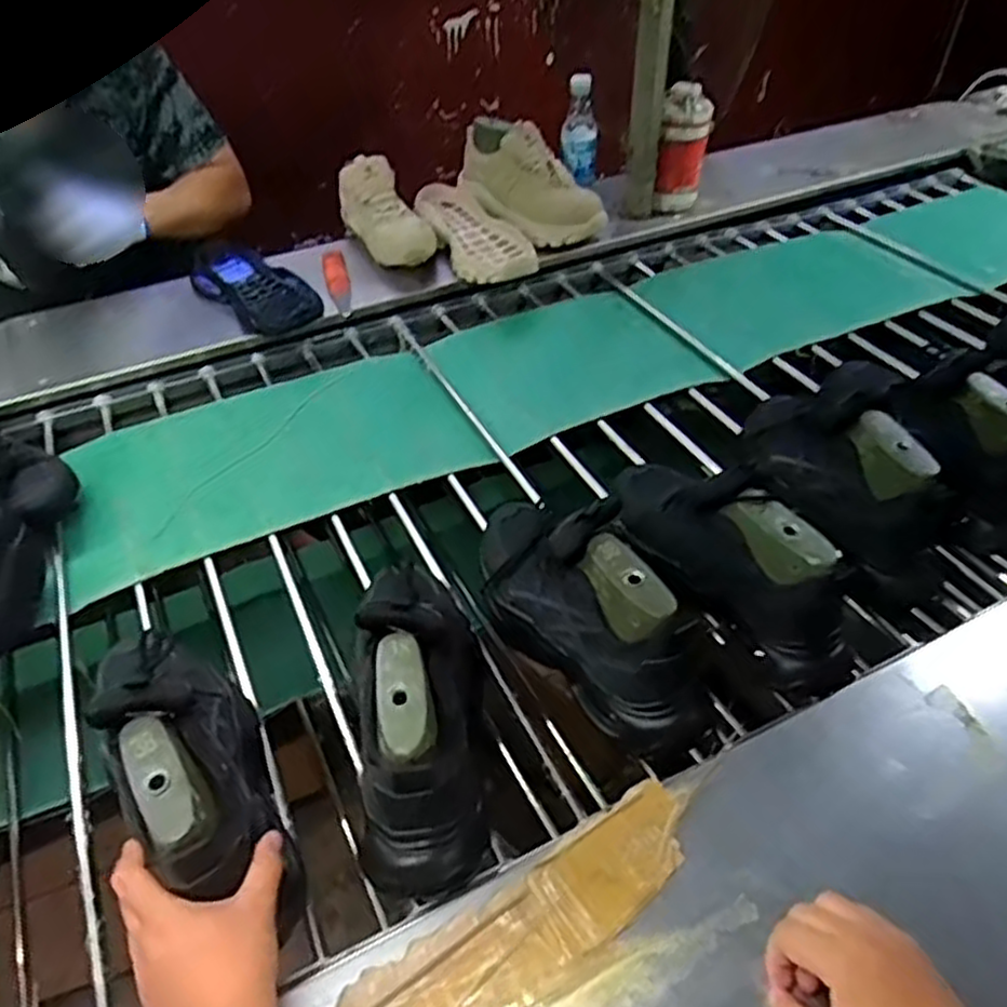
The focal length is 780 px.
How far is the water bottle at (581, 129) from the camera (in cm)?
134.1
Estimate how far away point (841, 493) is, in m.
0.752
